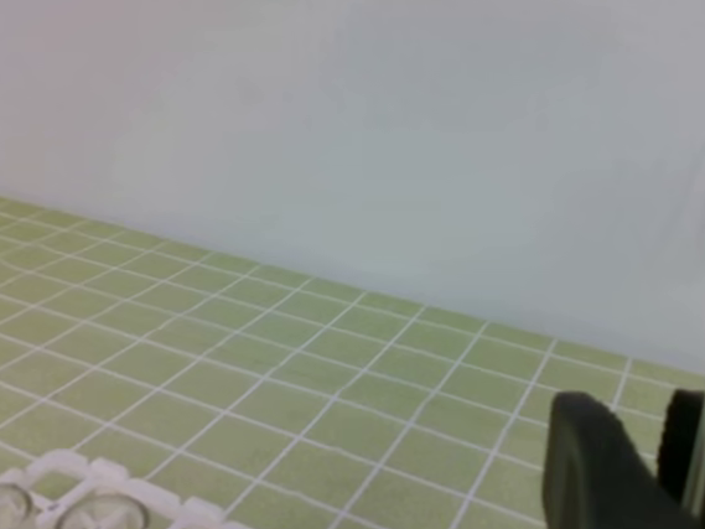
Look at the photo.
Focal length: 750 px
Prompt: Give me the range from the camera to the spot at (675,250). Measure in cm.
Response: 47.2

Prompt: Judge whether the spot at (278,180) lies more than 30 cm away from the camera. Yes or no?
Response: Yes.

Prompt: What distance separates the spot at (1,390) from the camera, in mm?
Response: 421

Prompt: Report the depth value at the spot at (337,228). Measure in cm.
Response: 56.9

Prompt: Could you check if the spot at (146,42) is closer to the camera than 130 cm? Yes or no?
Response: Yes.

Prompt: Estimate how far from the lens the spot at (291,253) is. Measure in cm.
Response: 59.4

